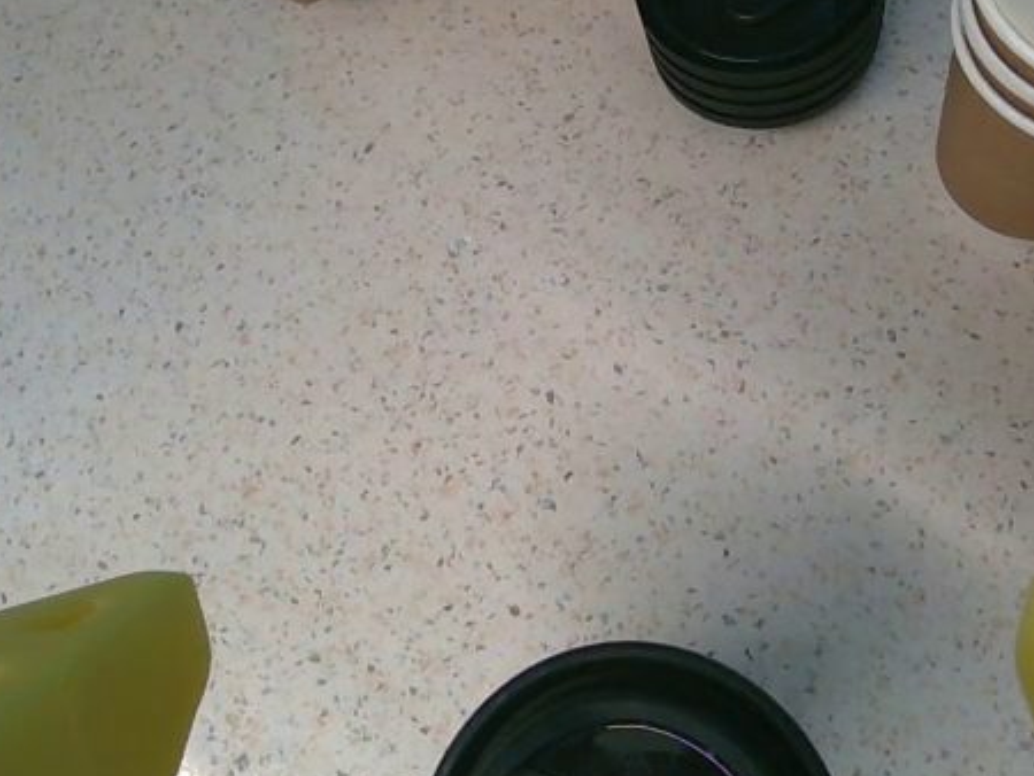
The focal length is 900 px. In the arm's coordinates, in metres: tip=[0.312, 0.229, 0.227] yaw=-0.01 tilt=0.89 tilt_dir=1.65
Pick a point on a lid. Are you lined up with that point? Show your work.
Lid: at (616, 733)
Spot straight below the gripper: (665, 650)
Error right in the picture ≈ -0.010 m
Error up in the picture ≈ -0.015 m
Picture right, in the arm's axes = (cos(yaw), sin(yaw)) = (cos(-0.01), sin(-0.01)) = (1.000, -0.010)
Picture up, in the arm's axes = (-sin(yaw), cos(yaw)) = (0.010, 1.000)
Move = error right × picture right + error up × picture up = -0.010 × (1.000, -0.010) + (-0.015) × (0.010, 1.000) = (-0.010, -0.015) m
Goal = tip + move = (0.312, 0.229) + (-0.010, -0.015) = (0.302, 0.214) m
Length of the move = √((-0.010)² + (-0.015)²) = 0.018 m
Lined up (within 0.02 m)? 0.018 < 0.02, so yes
